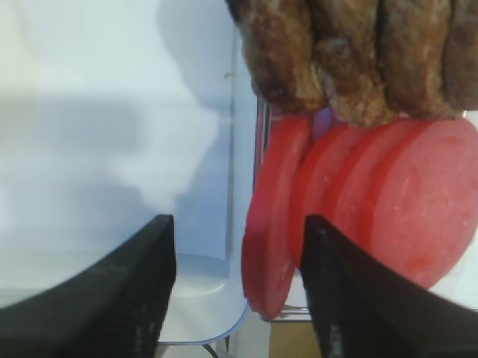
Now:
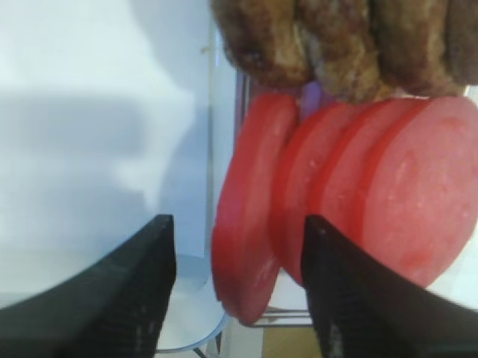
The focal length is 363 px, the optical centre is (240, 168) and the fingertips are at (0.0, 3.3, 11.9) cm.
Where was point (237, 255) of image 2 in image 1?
[263, 257]
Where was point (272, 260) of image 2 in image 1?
[289, 262]
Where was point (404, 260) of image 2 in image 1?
[408, 264]
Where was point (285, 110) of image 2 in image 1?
[302, 132]
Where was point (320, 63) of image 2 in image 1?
[333, 95]
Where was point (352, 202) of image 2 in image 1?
[361, 212]
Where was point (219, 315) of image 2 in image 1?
[238, 312]
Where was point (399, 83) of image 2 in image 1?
[403, 109]
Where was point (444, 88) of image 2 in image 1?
[443, 114]
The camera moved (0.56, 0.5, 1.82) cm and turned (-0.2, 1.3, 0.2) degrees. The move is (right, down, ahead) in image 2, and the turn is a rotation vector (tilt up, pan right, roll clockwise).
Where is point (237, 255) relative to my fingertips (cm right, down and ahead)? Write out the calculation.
In image 1: (263, 257)
Lens distortion: small
With the camera's turn undone = (263, 257) rotated by (0.2, -1.3, -0.2) degrees = (255, 255)
Parallax in x = 255 - 237 = 18 px
Pixels from centre = 255 - 240 = 15 px
Depth = (focal length * move right - pixels from centre * move ahead) / parallax = (363 * 0.56 - 15 * 1.82) / 18 = (203.28 - 27.3) / 18 = 175.98 / 18 = 9.8 cm
Right of the camera = (x - centre x) * depth / focal length = (237 - 240) * 9.8 / 363 = -0.1 cm
Down from the camera = (y - centre y) * depth / focal length = (255 - 168) * 9.8 / 363 = 2.3 cm
From the fingertips = (right, down, depth) - fingertips = (-0.1, 2.3, 9.8) - (0.0, 3.3, 11.9) = (-0.1, -1.0, -2.1) cm
Would closing now pinch that exact spot? maybe
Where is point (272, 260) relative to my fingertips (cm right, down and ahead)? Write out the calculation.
In image 1: (289, 262)
Lens distortion: small
With the camera's turn undone = (289, 262) rotated by (0.2, -1.3, -0.2) degrees = (281, 260)
Parallax in x = 281 - 272 = 9 px, too small to triangulate
Depth by eye ≈ 13.6 cm
Right of the camera = (x - centre x) * depth / focal length = (272 - 240) * 13.6 / 363 = 1.2 cm
Down from the camera = (y - centre y) * depth / focal length = (260 - 168) * 13.6 / 363 = 3.4 cm
From the fingertips = (right, down, depth) - fingertips = (1.2, 3.4, 13.6) - (0.0, 3.3, 11.9) = (1.2, 0.1, 1.7) cm
Would closing now pinch that exact spot? maybe
